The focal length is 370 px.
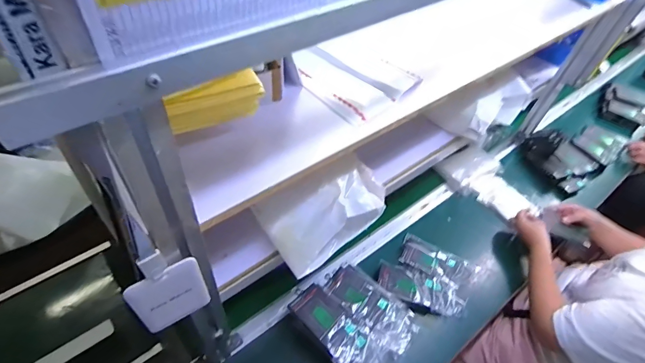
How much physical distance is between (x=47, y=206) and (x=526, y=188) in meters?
1.54

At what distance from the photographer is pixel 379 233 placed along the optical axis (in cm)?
101.4

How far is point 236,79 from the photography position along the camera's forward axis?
0.47m

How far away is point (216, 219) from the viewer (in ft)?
1.41

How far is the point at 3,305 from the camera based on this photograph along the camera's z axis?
0.73 m

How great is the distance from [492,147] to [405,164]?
0.55m

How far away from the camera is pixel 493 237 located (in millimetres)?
1002

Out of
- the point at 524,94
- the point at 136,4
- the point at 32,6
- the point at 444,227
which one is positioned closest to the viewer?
the point at 32,6

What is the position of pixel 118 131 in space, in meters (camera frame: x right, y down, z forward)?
(-0.127, -0.031, 0.232)

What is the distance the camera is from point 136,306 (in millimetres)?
356

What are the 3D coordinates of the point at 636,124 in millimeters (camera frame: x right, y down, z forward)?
(1116, -203, 1327)

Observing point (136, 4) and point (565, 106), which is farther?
point (565, 106)

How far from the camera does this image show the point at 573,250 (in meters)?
1.45

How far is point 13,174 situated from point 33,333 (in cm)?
57.0

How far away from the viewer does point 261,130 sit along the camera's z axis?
535 mm

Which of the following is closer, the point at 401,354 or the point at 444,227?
the point at 401,354

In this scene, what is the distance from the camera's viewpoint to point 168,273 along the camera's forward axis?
13.96 inches

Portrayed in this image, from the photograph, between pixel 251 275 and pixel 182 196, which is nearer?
pixel 182 196

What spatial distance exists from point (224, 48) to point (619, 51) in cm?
199.4

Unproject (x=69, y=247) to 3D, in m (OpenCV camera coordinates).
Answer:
(-0.687, 0.179, 1.012)

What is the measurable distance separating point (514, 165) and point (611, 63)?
85.3 cm

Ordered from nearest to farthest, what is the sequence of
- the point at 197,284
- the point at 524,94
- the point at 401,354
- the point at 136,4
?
the point at 136,4, the point at 197,284, the point at 401,354, the point at 524,94

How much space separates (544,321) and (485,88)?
0.55m
